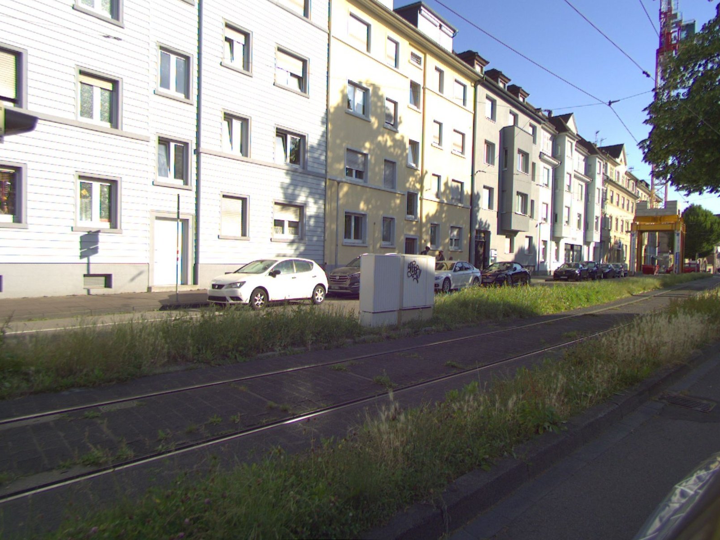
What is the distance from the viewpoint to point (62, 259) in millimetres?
12079

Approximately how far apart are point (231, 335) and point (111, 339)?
1.65 meters

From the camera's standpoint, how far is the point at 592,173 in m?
53.1

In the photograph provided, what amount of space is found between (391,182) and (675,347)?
18.1 meters

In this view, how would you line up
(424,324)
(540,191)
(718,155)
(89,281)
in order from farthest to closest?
(540,191) > (718,155) > (89,281) > (424,324)

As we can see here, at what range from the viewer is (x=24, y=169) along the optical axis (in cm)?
1131

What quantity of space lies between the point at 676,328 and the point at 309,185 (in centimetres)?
1457

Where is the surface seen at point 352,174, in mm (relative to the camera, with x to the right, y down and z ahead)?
(-402, -4531, 22007)

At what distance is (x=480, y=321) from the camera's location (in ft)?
35.5

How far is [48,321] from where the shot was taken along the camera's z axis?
9.16m

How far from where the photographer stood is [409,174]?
25.4 m

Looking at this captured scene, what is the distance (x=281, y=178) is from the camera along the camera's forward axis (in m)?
18.0

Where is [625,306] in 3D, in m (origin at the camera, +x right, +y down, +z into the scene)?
(9.23, 1.22, 16.25)

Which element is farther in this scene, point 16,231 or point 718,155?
point 718,155

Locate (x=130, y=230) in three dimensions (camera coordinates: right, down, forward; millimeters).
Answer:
(-7169, -1182, 13492)

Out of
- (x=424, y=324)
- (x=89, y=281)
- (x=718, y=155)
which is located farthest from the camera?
(x=718, y=155)

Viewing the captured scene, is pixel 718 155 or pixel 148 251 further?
pixel 718 155

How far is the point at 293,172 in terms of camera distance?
60.9ft

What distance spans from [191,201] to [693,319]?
14.0 metres

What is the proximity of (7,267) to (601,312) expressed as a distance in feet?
54.0

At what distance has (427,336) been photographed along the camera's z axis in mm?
8791

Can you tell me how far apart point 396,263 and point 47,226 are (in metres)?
9.76
